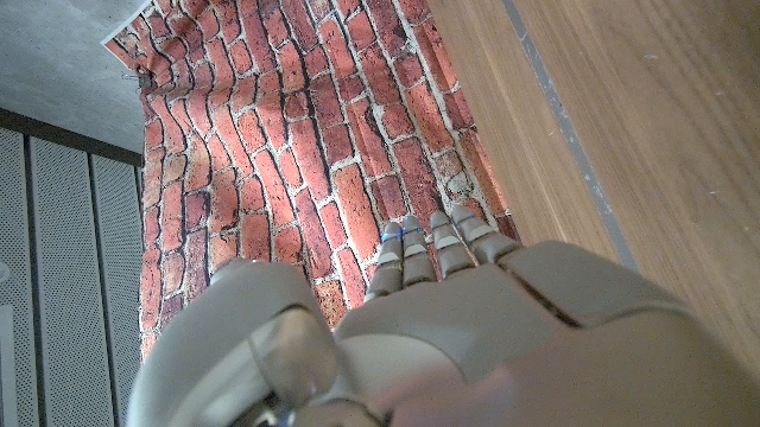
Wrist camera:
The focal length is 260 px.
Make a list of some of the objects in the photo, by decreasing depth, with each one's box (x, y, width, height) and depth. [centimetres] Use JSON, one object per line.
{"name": "gray perforated panel", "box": [93, 157, 49, 266], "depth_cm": 125.6}
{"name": "red brick-pattern sheet", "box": [106, 0, 411, 356], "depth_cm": 60.0}

